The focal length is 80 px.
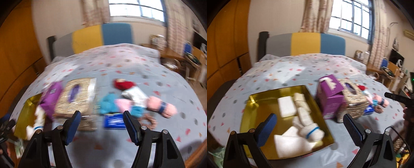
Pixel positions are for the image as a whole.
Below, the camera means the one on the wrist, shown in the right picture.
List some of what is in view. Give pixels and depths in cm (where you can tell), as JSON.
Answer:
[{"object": "cream roll", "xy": [302, 103], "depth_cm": 29.8}, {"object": "purple box", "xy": [329, 99], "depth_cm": 21.8}, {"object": "blue band", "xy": [316, 128]}, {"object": "bed", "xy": [297, 72], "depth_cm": 58.9}, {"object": "folded white cloth", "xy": [289, 144], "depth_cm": 18.2}, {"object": "gold tray", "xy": [249, 114], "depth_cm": 25.5}]

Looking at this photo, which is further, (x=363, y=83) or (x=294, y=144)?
(x=363, y=83)

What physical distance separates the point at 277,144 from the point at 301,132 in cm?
8.1

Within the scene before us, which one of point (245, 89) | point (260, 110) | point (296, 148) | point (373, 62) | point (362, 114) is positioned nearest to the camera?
point (296, 148)

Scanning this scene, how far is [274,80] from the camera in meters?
0.464

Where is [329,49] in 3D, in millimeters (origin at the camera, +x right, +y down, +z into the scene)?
(265, -546, 956)

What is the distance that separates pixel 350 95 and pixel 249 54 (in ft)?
5.586

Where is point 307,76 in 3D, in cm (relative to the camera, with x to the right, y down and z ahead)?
(-1.3, -9.5, 55.4)

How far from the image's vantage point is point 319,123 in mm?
249

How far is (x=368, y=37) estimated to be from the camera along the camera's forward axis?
113.0cm

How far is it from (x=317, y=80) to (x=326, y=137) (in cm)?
36.8

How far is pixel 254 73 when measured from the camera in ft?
1.994

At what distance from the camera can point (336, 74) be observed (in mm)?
619

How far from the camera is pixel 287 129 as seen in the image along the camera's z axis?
242mm

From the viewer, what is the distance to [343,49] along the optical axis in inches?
38.02

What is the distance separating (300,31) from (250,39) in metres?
0.951

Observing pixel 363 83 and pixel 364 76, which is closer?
pixel 363 83

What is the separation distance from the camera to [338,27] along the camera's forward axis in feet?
3.492
